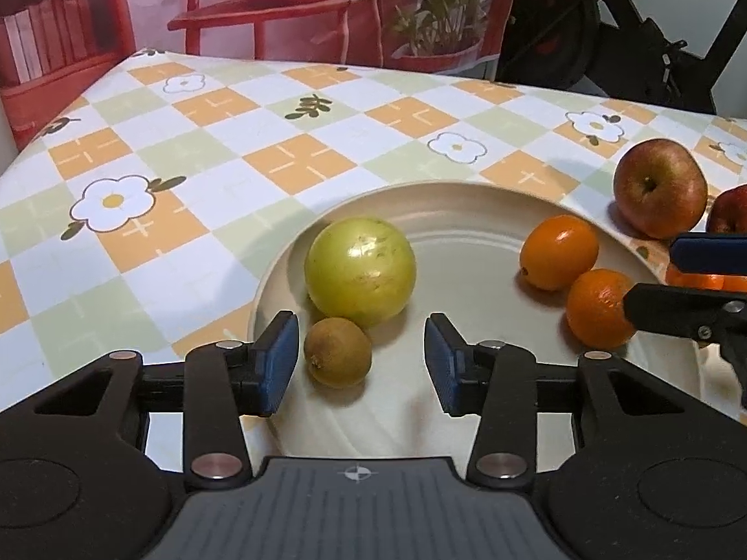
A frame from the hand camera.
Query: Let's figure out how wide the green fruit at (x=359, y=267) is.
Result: It measures about 4.5 cm.
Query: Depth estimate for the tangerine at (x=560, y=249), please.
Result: Around 21.3 cm.
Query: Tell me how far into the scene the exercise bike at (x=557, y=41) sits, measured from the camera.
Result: Around 126.3 cm.
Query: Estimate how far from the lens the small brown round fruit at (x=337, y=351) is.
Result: Roughly 17.2 cm from the viewpoint.
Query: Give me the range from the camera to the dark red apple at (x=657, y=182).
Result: 25.2 cm or so.
